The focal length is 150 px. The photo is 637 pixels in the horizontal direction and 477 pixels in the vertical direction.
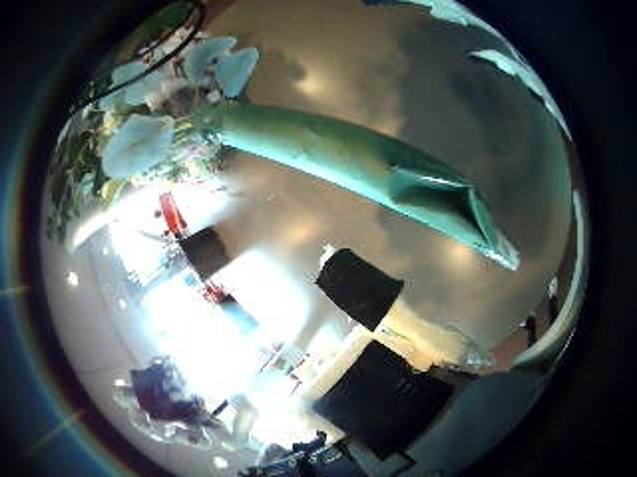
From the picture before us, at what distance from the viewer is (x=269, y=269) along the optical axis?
24.6cm

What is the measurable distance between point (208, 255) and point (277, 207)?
0.250 m

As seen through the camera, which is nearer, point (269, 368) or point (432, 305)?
point (432, 305)

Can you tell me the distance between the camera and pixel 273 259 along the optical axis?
224 millimetres

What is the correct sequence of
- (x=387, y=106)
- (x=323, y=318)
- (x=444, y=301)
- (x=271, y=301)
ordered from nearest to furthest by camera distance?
(x=387, y=106), (x=444, y=301), (x=323, y=318), (x=271, y=301)

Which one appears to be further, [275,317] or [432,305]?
[275,317]

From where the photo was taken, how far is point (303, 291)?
220mm

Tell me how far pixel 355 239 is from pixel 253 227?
0.501ft

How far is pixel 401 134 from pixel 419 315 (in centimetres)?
16.5

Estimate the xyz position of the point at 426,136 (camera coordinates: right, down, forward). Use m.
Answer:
(0.068, -0.060, 0.066)

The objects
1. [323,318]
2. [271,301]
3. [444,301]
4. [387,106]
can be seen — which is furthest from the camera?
[271,301]

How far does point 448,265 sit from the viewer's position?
91 millimetres

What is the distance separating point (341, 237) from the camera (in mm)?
139

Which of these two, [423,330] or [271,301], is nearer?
[423,330]

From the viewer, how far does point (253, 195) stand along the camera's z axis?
182 millimetres

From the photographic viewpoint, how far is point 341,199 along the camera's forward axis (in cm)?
12.2

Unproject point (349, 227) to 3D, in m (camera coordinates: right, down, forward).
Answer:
(0.031, -0.006, 0.129)

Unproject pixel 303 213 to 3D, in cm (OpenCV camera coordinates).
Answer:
(-1.1, -2.2, 15.1)

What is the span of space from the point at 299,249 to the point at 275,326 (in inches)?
14.38

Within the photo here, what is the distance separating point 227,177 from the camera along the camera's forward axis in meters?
0.199

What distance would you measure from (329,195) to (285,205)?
56 millimetres

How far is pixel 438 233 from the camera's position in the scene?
3.49 inches

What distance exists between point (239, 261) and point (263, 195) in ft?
0.665
